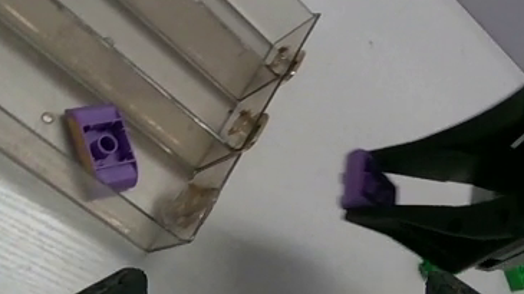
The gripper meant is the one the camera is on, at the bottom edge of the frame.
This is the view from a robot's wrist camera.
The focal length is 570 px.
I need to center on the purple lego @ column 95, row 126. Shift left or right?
My answer: left.
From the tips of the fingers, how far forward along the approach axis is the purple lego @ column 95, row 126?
21.0 cm forward.
